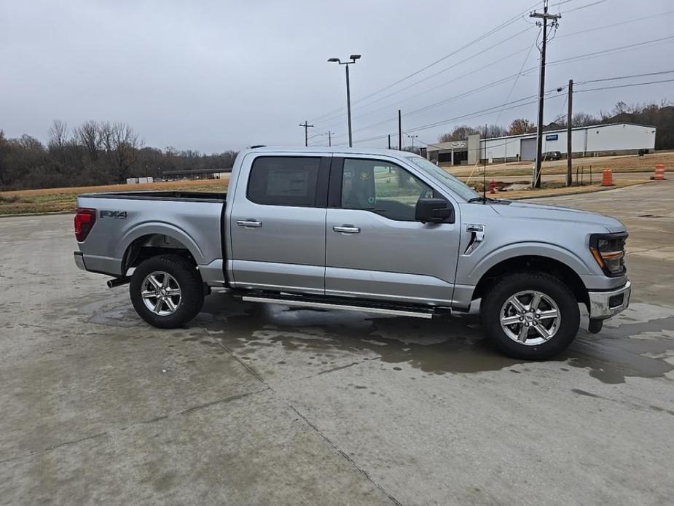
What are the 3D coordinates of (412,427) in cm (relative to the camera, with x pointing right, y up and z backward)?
(52, -121, -343)

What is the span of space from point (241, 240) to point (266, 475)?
286cm

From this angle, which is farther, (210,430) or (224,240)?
(224,240)

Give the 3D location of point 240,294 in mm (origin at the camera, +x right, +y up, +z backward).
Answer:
(-1078, -458, -5520)

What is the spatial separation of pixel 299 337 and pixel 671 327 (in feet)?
13.8

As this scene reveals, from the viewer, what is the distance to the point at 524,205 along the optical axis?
16.4ft

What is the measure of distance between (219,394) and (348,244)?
188cm

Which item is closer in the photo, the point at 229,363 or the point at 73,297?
the point at 229,363

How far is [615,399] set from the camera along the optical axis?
151 inches

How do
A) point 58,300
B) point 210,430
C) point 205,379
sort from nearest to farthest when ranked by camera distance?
point 210,430
point 205,379
point 58,300

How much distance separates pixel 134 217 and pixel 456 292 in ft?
12.0

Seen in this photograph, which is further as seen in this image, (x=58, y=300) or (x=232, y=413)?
(x=58, y=300)

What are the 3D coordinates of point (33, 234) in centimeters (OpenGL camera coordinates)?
(-1006, 61, -1642)

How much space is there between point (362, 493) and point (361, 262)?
253 centimetres

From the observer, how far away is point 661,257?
980 centimetres

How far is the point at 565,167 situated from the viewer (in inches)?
2133

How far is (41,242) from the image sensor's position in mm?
14023

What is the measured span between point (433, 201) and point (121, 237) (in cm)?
357

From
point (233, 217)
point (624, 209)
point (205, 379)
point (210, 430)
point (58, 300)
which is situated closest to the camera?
point (210, 430)

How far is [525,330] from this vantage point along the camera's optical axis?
464 centimetres

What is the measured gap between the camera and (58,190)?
6184 cm

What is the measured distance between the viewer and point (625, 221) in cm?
1539

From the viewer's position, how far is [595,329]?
470 centimetres
